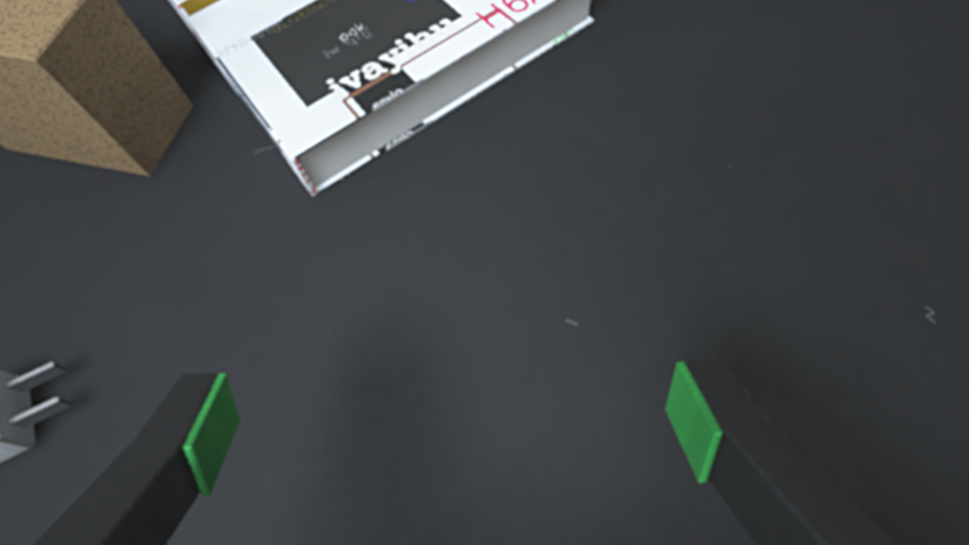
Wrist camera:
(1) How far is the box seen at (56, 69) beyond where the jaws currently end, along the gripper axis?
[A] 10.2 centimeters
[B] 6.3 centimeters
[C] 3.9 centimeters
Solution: [A]
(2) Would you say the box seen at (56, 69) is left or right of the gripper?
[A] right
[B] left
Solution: [B]
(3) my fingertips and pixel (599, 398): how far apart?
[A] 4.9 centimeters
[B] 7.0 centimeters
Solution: [B]
